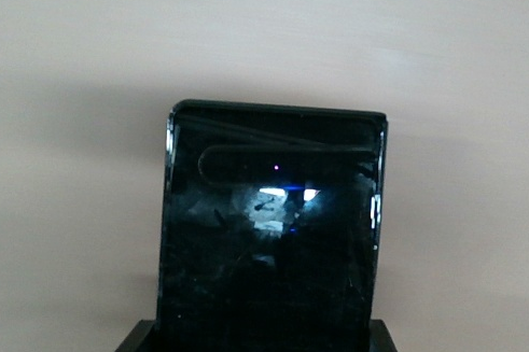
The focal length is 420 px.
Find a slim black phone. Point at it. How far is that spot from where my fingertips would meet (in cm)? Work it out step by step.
Where the fingertips would meet: at (260, 335), depth ≈ 16.4 cm
Slim black phone: at (273, 189), depth ≈ 13.1 cm
Forward = object depth - fingertip depth = 13.1 - 16.4 = -3.3 cm
Right of the fingertips ≈ 0.6 cm
Down from the fingertips ≈ -5.8 cm
Straight-line distance = √(forward² + right² + down²) = √((-3.3)² + 0.6² + (-5.8)²) = 6.7 cm
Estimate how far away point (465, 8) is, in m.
0.175
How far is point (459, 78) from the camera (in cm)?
18.2
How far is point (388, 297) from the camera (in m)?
0.208
